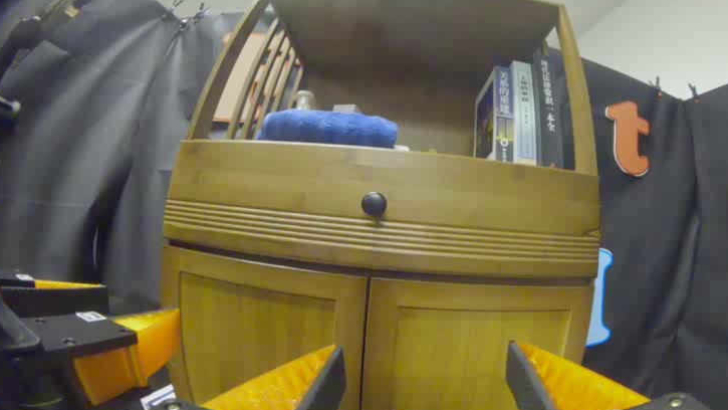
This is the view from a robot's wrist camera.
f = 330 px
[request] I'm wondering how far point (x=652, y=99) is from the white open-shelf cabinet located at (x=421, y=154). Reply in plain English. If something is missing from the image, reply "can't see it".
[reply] can't see it
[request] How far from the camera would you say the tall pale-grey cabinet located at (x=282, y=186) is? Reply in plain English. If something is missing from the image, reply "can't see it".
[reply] can't see it
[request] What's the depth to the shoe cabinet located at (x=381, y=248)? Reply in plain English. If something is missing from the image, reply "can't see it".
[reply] Roughly 12.5 inches from the viewpoint.
